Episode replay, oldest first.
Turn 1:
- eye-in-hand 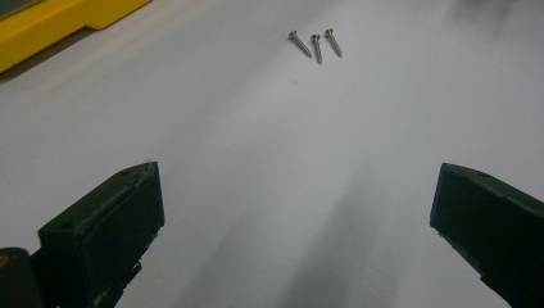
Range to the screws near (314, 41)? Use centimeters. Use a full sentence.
From the lens, the screws near (314, 41) are about 20.5 cm away.
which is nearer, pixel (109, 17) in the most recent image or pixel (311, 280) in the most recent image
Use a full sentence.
In the depth comparison of pixel (109, 17) in the most recent image and pixel (311, 280) in the most recent image, the closer one is pixel (311, 280) in the most recent image.
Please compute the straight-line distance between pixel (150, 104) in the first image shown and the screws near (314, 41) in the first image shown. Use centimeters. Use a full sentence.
Measured point to point, pixel (150, 104) in the first image shown and the screws near (314, 41) in the first image shown are 12.4 cm apart.
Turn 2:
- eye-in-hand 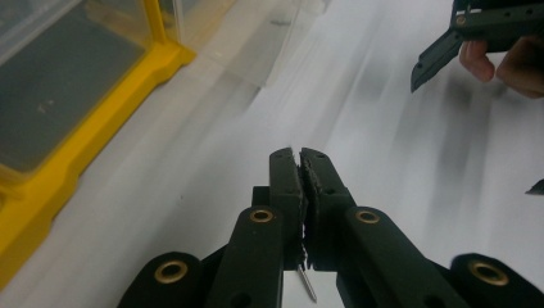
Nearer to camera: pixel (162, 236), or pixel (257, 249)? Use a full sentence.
Depth-wise, of pixel (162, 236) and pixel (257, 249), the nearer is pixel (257, 249).
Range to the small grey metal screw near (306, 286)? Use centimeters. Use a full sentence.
The distance from the camera to the small grey metal screw near (306, 286) comes out to 16.7 cm.
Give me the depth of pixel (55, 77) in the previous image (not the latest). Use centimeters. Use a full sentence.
The depth of pixel (55, 77) in the previous image (not the latest) is 17.6 cm.
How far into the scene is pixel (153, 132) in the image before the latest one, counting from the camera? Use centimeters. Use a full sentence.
Measured from the camera, pixel (153, 132) in the image before the latest one is 15.8 cm away.
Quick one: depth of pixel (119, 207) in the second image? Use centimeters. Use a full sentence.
Pixel (119, 207) in the second image has a depth from the camera of 16.8 cm.
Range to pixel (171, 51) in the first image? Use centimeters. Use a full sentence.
The camera sees pixel (171, 51) in the first image at a depth of 19.4 cm.
